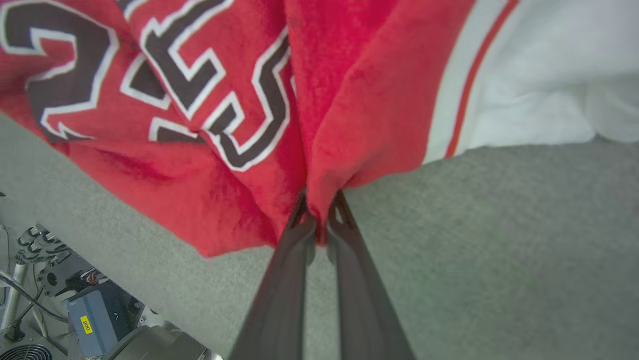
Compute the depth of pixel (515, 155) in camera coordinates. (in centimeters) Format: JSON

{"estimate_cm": 10.0}

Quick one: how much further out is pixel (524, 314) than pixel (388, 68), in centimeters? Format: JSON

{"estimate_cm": 2.4}

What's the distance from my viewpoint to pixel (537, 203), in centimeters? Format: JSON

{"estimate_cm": 10.1}

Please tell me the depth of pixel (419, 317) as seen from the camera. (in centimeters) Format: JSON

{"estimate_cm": 11.7}

